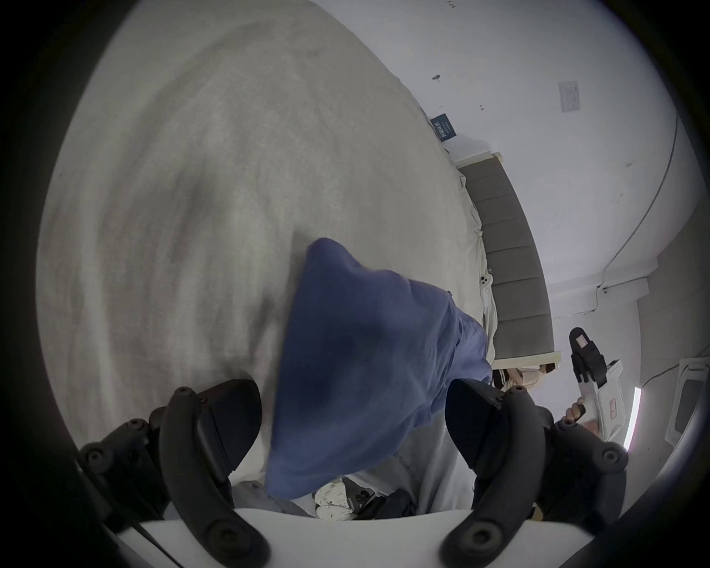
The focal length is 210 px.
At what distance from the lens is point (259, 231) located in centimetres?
10.3

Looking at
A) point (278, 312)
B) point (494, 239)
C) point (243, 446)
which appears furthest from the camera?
point (494, 239)

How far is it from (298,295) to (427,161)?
1.621 ft

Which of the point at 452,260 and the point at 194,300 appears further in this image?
the point at 452,260

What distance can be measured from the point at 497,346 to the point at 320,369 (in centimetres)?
89.0

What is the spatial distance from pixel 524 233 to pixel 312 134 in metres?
1.030

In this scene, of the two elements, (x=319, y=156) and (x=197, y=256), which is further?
(x=319, y=156)

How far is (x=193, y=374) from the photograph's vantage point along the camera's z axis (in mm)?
66

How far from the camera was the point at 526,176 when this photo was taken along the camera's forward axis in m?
1.087

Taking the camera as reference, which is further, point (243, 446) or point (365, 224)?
point (365, 224)

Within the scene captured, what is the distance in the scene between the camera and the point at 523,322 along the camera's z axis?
672mm

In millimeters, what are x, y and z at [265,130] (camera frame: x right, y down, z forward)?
(-61, -104, 108)

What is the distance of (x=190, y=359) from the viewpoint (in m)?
0.067

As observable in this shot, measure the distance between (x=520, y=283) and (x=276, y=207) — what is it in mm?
966

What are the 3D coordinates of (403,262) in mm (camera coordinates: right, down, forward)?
(55, -25, 235)

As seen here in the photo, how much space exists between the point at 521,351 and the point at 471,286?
0.423 m

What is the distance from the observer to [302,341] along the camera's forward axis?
105mm

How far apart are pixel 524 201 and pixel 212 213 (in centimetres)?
210.8

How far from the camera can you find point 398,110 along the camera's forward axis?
14.63 inches

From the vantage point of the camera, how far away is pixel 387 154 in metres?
0.254

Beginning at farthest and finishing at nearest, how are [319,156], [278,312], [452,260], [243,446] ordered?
[452,260]
[319,156]
[278,312]
[243,446]

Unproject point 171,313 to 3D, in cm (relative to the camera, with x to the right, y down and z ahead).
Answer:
(-7.6, 1.2, 6.4)

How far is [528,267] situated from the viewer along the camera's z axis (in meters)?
0.708
